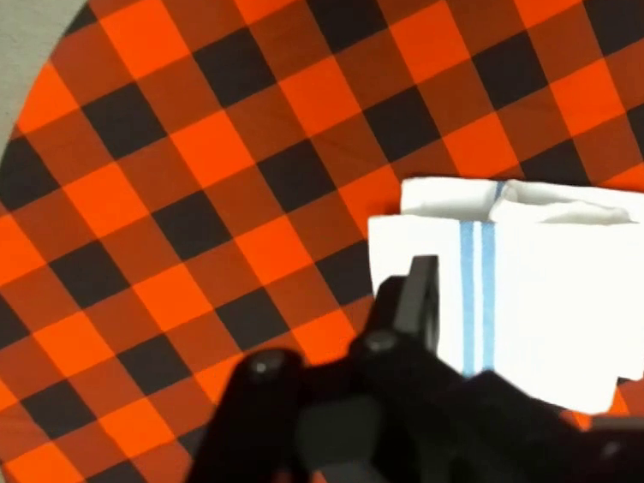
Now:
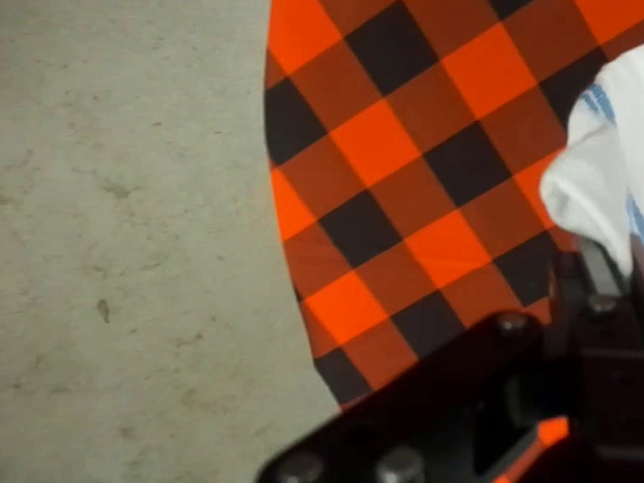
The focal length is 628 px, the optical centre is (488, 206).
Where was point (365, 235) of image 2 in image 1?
[63, 415]
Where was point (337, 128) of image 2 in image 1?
[41, 330]
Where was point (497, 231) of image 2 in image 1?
[180, 417]
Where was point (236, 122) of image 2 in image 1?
hidden
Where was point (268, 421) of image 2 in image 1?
out of view
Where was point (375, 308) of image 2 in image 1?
[71, 472]
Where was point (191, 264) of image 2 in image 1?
out of view
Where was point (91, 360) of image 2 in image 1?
out of view
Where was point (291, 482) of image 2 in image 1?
on the gripper
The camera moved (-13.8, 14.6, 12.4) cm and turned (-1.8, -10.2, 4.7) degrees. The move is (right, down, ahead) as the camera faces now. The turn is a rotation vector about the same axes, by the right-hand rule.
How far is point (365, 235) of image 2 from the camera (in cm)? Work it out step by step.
Match in image 1: (63, 415)
Lens distortion: small
Corrected for the turn = (63, 415) rotated by (1.8, 10.2, -4.7) degrees = (228, 402)
Disparity in y = 402 - 235 = 167 px
Pixels from centre = 402 - 206 = 196 px
Depth = (focal length * move down - pixels from centre * move ahead) / disparity = (628 * 14.6 - 196 * 12.4) / 167 = (9168.8 - 2430.4) / 167 = 6738.4 / 167 = 40.3 cm
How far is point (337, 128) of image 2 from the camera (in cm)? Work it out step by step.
Match in image 1: (41, 330)
Lens distortion: small
Corrected for the turn = (41, 330) rotated by (1.8, 10.2, -4.7) degrees = (203, 327)
Disparity in y = 327 - 128 = 199 px
Pixels from centre = 327 - 206 = 121 px
Depth = (focal length * move down - pixels from centre * move ahead) / disparity = (628 * 14.6 - 121 * 12.4) / 199 = (9168.8 - 1500.4) / 199 = 7668.4 / 199 = 38.5 cm
